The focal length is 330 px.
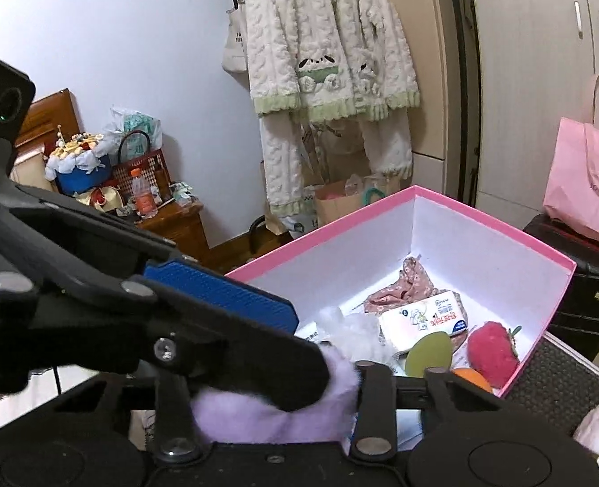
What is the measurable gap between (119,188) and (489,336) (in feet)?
3.958

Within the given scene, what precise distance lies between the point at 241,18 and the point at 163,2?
342 millimetres

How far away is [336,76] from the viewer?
0.863 meters

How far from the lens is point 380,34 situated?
88.8cm

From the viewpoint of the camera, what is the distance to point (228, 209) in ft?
5.210

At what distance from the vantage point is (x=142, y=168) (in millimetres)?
1132

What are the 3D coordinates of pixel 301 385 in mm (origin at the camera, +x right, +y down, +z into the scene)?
(1, 32, 70)

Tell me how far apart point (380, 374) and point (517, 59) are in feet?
3.237

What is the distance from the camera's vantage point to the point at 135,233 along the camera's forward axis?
0.128m

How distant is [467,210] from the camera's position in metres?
0.314

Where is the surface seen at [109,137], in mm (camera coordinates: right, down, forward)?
(-671, -399, 1016)

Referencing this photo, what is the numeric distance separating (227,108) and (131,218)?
69.1cm

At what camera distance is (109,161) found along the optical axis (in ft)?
3.449

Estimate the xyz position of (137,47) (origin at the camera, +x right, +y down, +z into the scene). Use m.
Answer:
(-0.623, -0.811, 1.048)

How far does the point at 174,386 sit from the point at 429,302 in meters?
0.277

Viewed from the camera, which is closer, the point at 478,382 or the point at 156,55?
the point at 478,382

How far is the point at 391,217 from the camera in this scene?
357mm

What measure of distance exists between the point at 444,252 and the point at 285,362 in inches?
13.31

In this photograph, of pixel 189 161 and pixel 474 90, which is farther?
pixel 189 161

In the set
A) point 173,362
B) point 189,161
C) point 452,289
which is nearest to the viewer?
point 173,362

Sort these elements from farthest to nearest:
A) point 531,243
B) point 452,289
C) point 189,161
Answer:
point 189,161 → point 452,289 → point 531,243

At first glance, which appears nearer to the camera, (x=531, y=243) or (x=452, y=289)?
(x=531, y=243)

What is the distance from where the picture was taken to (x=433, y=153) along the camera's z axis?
1142 mm
